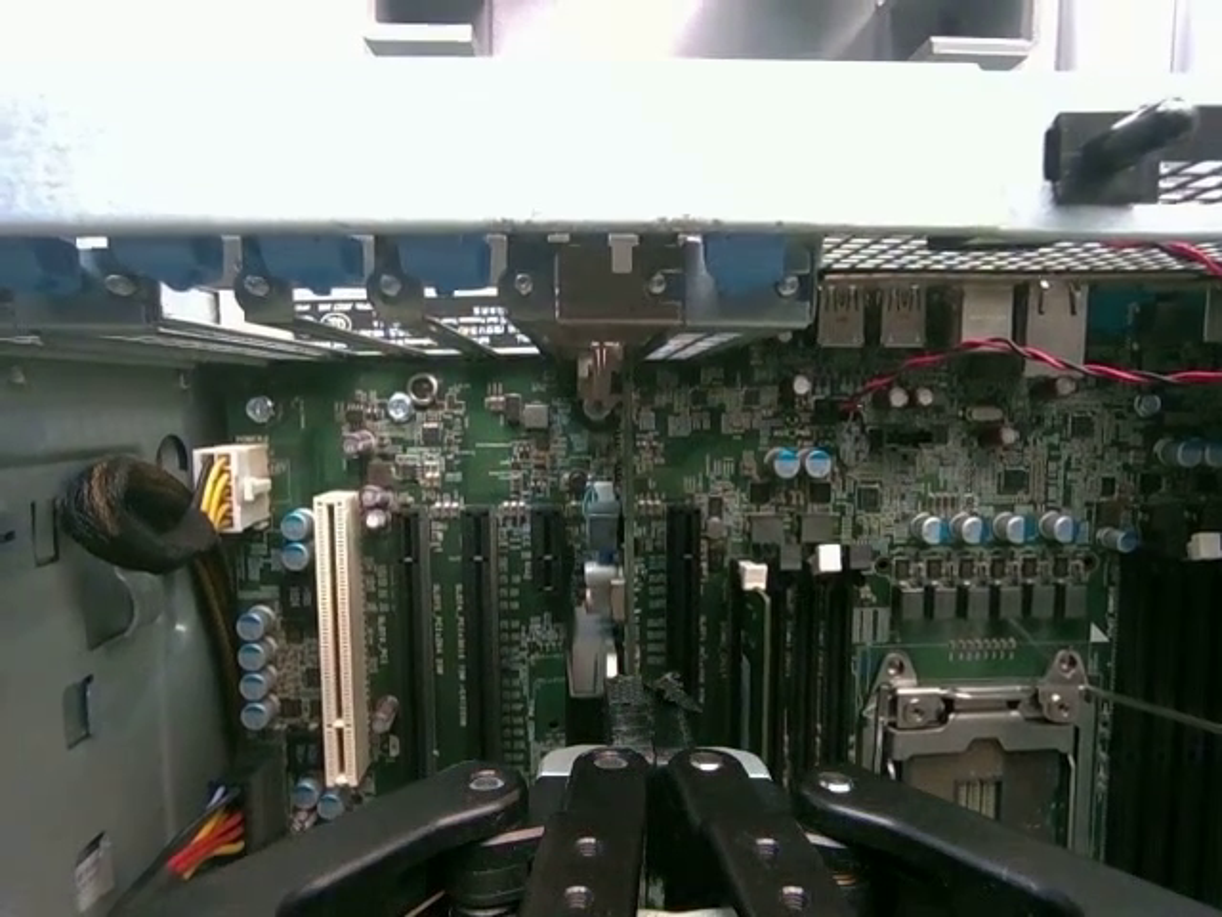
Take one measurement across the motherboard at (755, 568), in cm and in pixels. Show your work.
Real size ≈ 27.3 cm
Endpoints: (237, 568), (1119, 568)
Size in pixels = 1119 - 237 = 882 px
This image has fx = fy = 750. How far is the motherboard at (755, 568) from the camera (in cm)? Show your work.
Depth = focal length × real size / size in pixels = 750 × 27.3 / 882 = 23.2 cm
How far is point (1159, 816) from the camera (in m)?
0.24
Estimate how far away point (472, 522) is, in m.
0.22
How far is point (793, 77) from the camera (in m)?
0.07
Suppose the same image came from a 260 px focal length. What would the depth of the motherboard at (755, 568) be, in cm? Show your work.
Depth = focal length × real size / size in pixels = 260 × 27.3 / 882 = 8.0 cm
